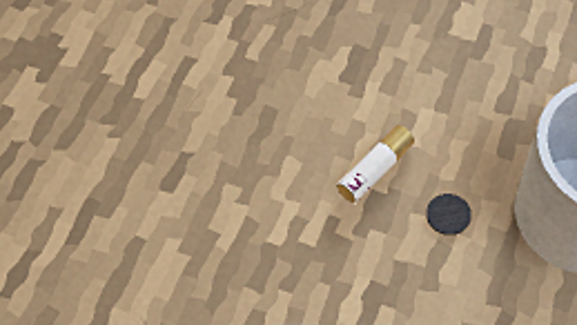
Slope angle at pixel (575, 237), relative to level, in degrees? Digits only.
87

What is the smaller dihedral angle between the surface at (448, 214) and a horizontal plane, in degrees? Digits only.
0

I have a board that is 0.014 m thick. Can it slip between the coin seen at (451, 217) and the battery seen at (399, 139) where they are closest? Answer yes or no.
Yes

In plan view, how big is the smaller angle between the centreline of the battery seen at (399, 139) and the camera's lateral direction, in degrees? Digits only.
47

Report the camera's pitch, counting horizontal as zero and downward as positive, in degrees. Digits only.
59

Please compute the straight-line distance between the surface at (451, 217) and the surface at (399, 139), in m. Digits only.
0.051

